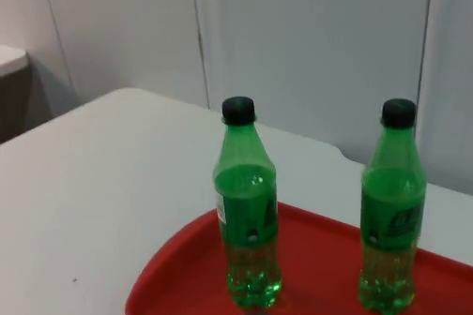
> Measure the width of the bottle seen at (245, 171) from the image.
0.057 m, roughly.
